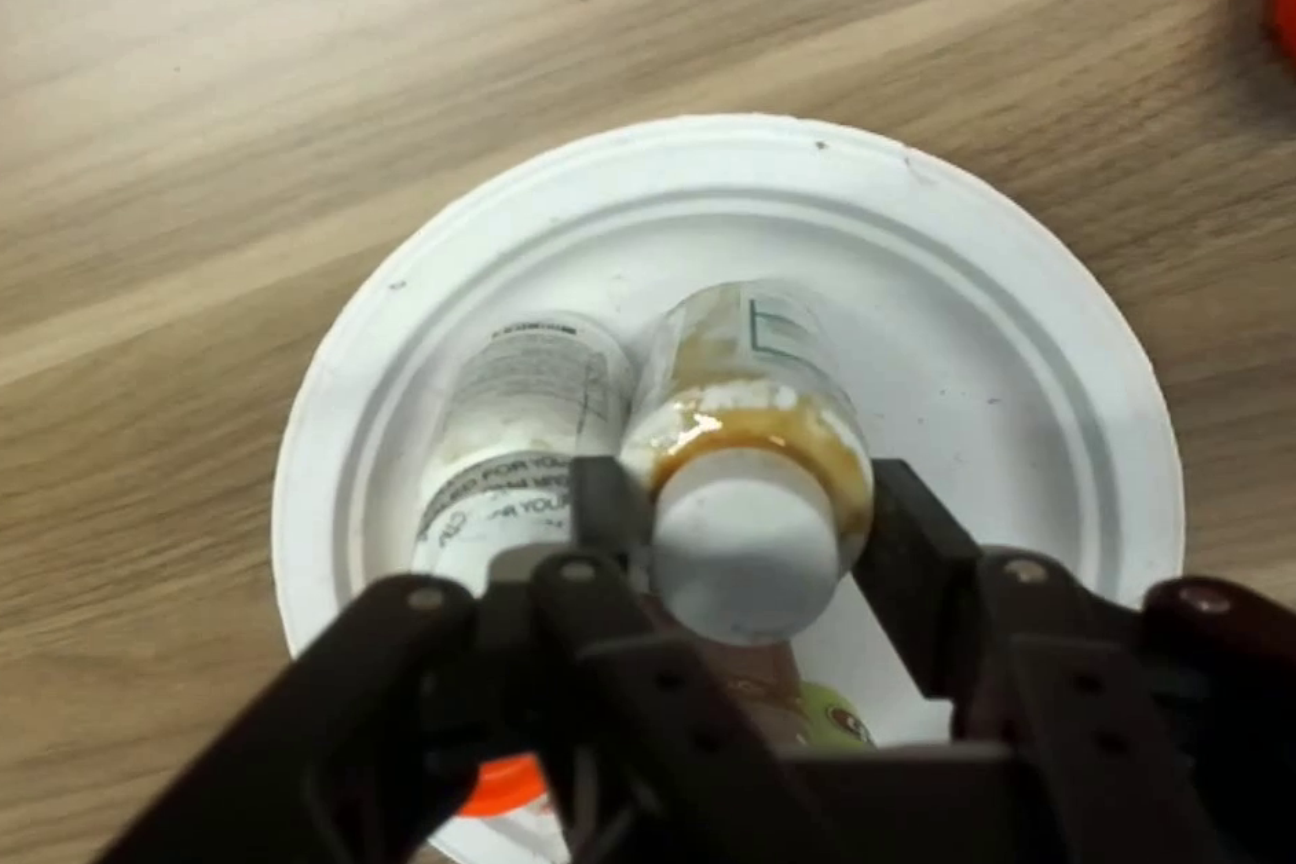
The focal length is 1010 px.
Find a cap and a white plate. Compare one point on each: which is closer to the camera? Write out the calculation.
Cap: at (747, 559), depth ≈ 15.2 cm
White plate: at (1003, 390), depth ≈ 24.1 cm
Compare the depths: 15.2 < 24.1
Closer to the camera: cap
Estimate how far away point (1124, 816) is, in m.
0.078
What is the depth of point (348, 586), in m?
0.257
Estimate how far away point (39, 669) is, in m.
0.293
